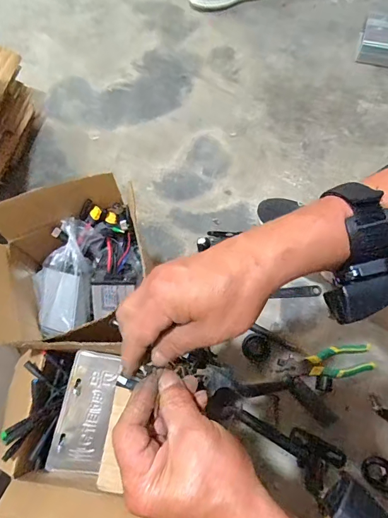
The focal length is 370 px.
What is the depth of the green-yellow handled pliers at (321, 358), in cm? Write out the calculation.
Edges: (276, 371), (371, 362)
Real size across the view ≈ 19.0 cm
Size in the image = √((371 - 276)² + (371 - 362)²) = 95 px
Depth = focal length × real size / size in the image = 370 × 19.0 / 95 = 74.0 cm
